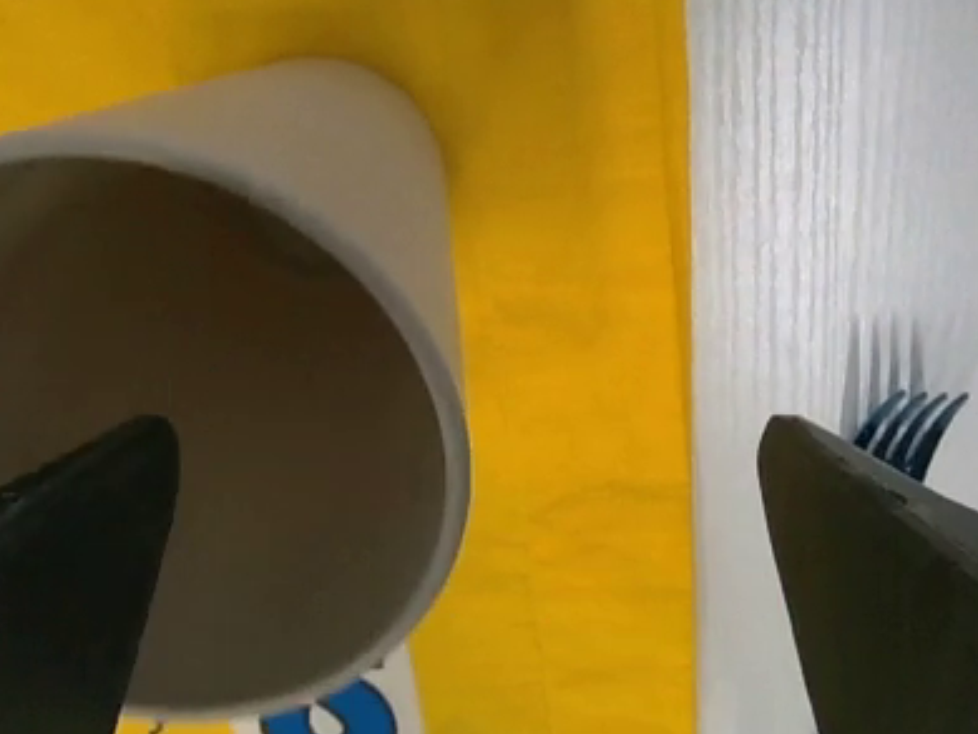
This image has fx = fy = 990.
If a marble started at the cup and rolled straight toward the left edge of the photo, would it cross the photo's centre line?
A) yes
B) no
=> B
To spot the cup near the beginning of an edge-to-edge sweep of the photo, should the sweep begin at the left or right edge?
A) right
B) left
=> B
